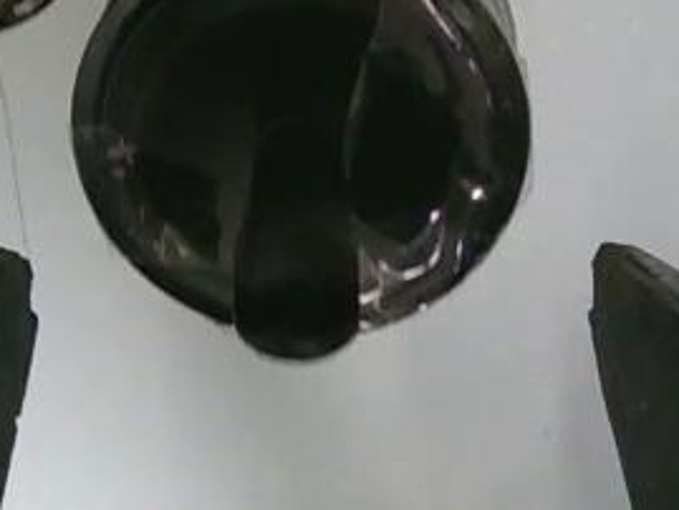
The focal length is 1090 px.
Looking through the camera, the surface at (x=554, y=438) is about 0.307 m away.
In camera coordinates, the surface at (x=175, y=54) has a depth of 0.135 m.
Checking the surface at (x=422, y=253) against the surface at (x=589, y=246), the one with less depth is the surface at (x=422, y=253).
